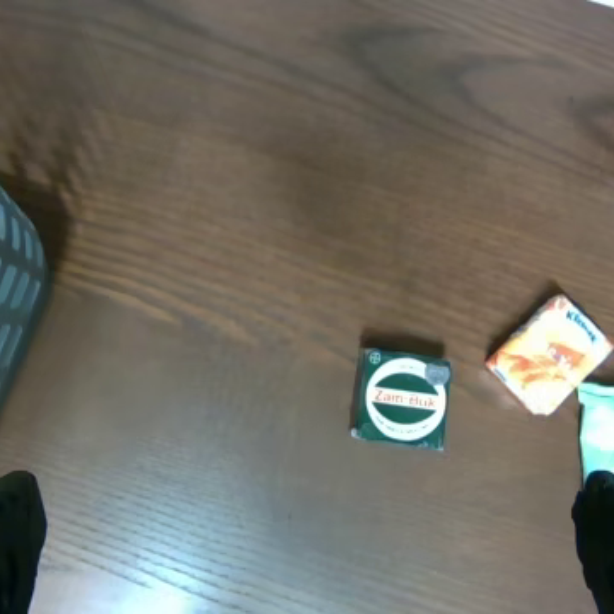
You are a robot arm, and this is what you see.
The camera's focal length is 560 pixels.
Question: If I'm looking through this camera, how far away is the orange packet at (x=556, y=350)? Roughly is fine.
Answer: Somewhere near 39 cm.

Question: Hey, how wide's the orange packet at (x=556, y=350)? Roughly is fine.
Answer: roughly 7 cm

